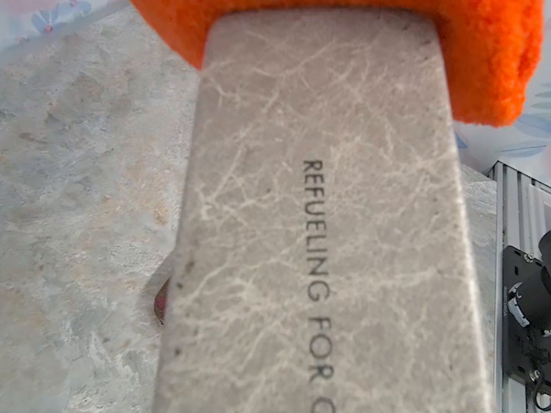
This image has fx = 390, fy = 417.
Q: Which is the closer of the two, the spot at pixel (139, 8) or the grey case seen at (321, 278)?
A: the grey case seen at (321, 278)
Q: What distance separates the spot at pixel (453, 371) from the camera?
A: 73 mm
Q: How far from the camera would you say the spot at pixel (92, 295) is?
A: 396 mm
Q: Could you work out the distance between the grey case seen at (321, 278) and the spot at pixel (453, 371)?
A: 32 mm
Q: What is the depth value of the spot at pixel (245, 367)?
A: 78 mm
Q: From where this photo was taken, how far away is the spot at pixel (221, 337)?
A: 81 mm
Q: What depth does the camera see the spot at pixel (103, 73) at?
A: 595 mm
